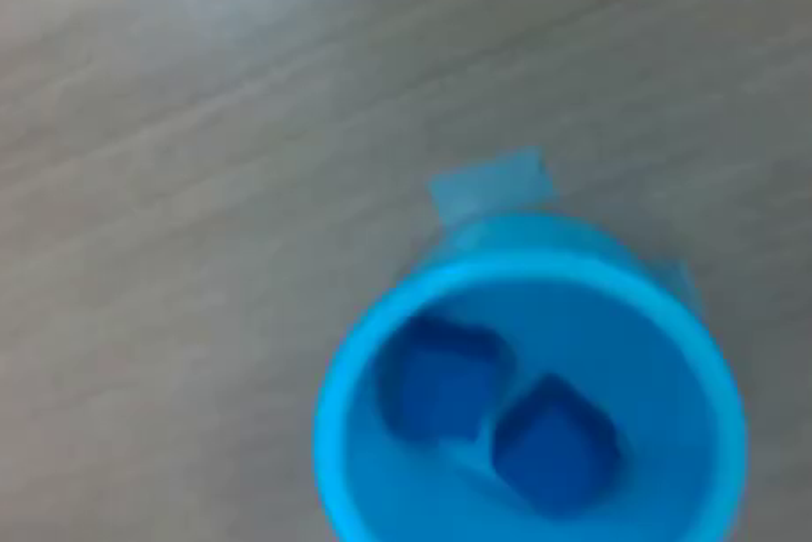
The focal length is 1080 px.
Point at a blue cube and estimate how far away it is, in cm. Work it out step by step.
Position in the image: (557, 452)
Edges: (512, 406), (601, 495)
Apparent span = √((601 - 512)² + (495 - 406)²) = 126 px
True span ≈ 3.5 cm
Depth = focal length · true span / apparent span = 1080 · 3.5 / 126 = 30.0 cm
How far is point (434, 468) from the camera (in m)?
0.312
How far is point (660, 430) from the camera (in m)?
0.296
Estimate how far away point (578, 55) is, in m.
0.299
